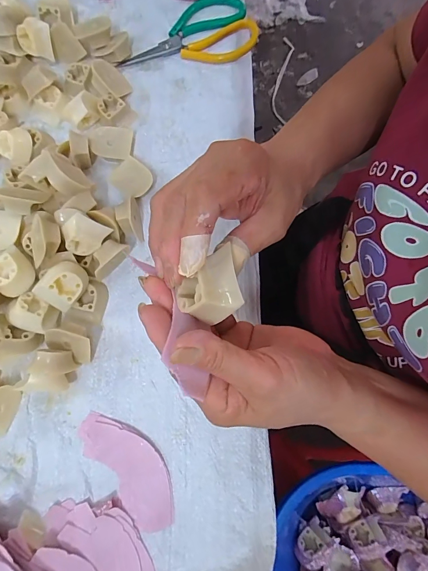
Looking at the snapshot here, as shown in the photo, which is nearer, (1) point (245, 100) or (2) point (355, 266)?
(2) point (355, 266)

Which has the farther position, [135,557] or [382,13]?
[382,13]

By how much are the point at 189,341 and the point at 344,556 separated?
47.2cm

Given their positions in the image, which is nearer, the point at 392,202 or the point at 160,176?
the point at 392,202

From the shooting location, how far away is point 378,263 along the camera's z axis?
0.250 meters

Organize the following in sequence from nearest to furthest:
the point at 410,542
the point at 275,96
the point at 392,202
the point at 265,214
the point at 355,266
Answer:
the point at 265,214, the point at 392,202, the point at 355,266, the point at 410,542, the point at 275,96

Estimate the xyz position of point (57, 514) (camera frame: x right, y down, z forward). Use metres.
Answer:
(-0.155, 0.228, 0.333)

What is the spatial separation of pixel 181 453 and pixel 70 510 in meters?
0.121

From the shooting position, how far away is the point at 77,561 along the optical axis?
31.9cm

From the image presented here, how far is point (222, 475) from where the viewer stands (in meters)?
0.340

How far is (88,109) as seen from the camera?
0.402 m

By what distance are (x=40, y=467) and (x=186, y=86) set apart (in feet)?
1.575

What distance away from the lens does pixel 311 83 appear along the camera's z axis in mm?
1249

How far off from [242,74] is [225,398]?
422mm

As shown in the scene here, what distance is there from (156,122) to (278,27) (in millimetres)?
1218

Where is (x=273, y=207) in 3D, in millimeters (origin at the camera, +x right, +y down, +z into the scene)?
(38, -50, 216)

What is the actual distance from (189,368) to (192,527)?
0.235 meters

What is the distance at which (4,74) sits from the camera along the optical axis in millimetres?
393

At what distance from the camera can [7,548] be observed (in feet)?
0.992

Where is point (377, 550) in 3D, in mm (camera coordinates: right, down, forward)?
(213, 346, 438)

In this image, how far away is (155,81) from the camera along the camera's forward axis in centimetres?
44.6

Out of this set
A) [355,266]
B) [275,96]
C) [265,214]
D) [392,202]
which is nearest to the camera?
[265,214]

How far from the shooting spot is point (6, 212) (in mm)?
371
